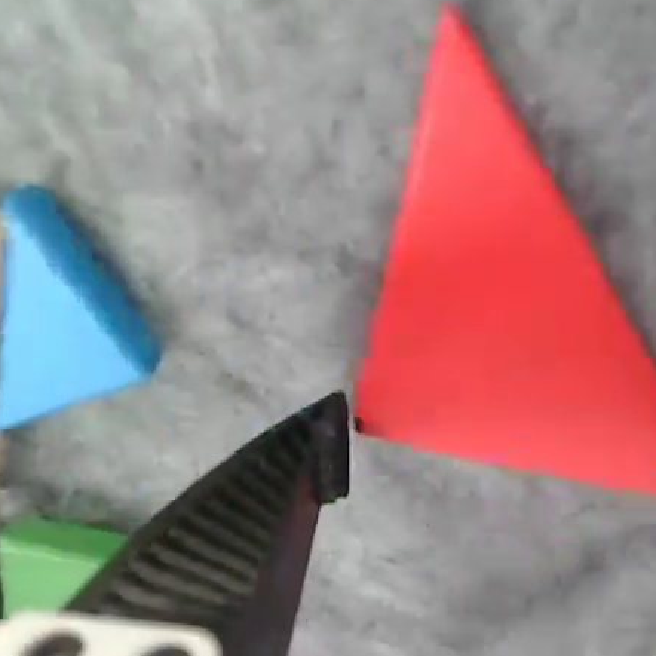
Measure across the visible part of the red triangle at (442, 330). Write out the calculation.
Real size ≈ 4.2 cm
Endpoints: (358, 378), (591, 248)
Size in pixels = √((591 - 358)² + (378 - 248)²) = 267 px
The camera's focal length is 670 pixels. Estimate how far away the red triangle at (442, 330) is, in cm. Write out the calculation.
Distance from the camera = focal length × real size / size in pixels = 670 × 4.2 / 267 = 10.5 cm
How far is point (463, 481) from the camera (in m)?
0.127
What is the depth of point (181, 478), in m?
0.131
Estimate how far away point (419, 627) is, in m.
0.147
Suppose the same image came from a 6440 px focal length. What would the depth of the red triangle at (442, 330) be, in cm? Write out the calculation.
Distance from the camera = focal length × real size / size in pixels = 6440 × 4.2 / 267 = 101.3 cm
